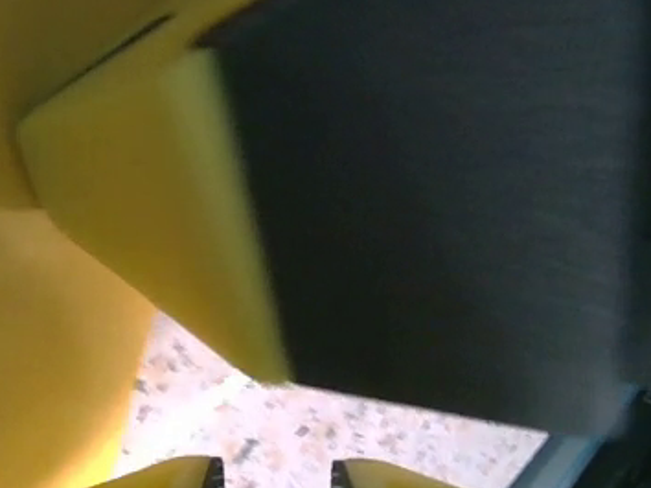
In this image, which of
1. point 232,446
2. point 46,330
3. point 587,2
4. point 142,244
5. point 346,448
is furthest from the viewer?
point 346,448

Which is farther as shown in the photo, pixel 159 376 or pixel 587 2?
pixel 159 376

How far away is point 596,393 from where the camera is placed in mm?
70

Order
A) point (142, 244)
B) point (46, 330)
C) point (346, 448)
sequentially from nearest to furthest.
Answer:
point (142, 244) < point (46, 330) < point (346, 448)

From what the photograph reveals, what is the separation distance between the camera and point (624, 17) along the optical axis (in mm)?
51

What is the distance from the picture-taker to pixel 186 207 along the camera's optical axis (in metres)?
0.064

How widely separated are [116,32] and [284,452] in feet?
0.288

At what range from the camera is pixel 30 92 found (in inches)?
3.30

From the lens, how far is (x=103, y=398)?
0.105 meters

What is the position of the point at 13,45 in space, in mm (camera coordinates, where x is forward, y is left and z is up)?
(81, 37, 23)

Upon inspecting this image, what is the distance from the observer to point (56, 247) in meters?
0.092

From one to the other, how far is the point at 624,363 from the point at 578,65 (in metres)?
0.031

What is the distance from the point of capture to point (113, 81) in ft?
0.216

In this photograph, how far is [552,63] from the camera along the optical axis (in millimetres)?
53

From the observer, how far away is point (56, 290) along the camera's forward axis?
9.4 centimetres

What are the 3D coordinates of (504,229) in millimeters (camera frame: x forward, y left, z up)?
(61, -15, 1)

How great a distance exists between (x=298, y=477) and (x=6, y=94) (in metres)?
0.099

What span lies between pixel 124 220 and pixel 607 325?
1.89 inches

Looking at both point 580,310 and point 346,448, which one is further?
point 346,448

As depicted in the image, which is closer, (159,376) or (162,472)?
(162,472)

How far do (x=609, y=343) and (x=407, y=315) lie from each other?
0.018 meters

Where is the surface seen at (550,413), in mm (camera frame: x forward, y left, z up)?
(71, -22, -16)

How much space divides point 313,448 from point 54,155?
0.305 ft
